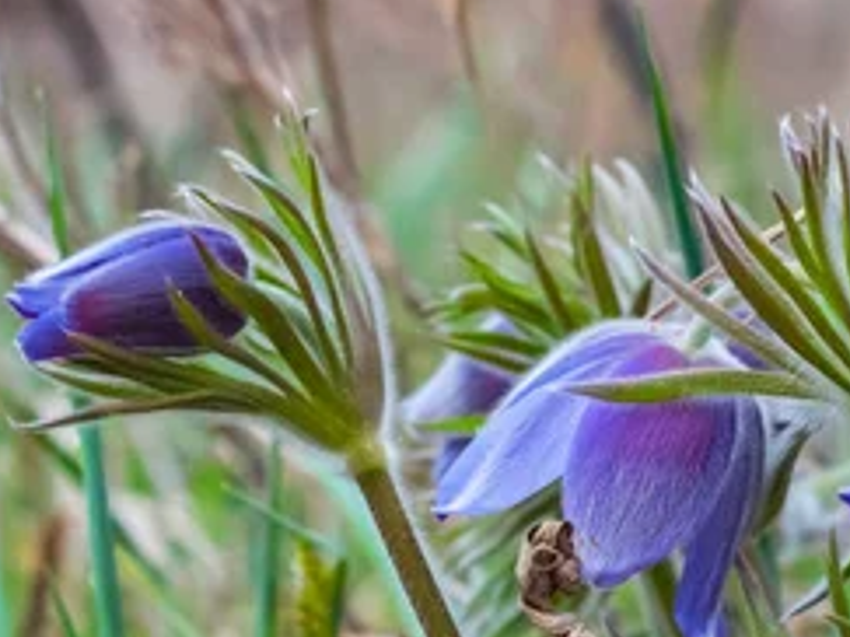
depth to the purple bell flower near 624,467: 47.2 centimetres
